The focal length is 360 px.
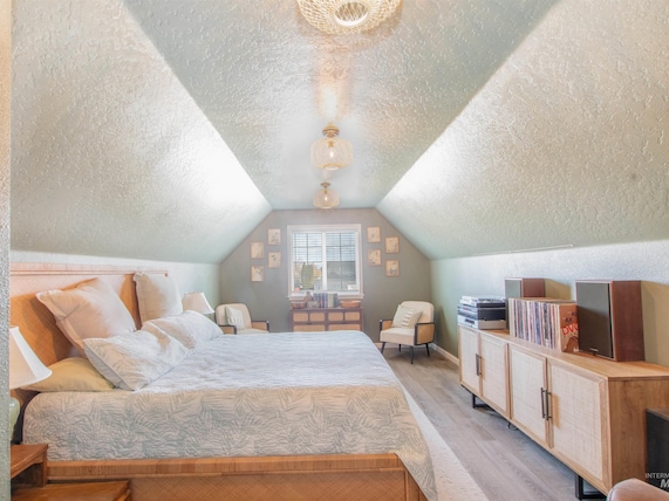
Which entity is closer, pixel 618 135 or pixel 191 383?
pixel 618 135

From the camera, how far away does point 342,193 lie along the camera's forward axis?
469cm

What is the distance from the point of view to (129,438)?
1.69m

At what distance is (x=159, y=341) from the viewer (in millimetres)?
2332

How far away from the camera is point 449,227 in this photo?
4048mm

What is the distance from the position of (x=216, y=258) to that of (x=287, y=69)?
3.94 metres

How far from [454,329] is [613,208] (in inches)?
126

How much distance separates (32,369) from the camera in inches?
54.2

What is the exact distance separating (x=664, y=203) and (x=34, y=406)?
3.15 meters

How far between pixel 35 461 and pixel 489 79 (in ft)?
8.83

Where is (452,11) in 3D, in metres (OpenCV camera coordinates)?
(0.45, -0.91, 1.38)

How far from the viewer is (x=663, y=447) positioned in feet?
5.62

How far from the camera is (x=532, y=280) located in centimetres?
304

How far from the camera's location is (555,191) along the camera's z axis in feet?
7.36

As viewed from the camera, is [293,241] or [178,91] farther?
[293,241]

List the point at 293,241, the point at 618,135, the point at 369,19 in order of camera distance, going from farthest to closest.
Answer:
the point at 293,241 → the point at 618,135 → the point at 369,19

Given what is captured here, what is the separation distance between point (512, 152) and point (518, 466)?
6.38 feet

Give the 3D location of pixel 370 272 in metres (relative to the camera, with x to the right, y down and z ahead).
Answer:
(0.58, 0.35, 5.84)

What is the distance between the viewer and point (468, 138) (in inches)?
94.3

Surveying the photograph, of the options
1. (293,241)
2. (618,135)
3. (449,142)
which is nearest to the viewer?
(618,135)

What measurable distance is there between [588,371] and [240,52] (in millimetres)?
2327

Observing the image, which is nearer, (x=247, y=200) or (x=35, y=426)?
(x=35, y=426)

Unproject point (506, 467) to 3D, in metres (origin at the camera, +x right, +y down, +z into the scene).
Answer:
(1.07, 1.35, 2.29)
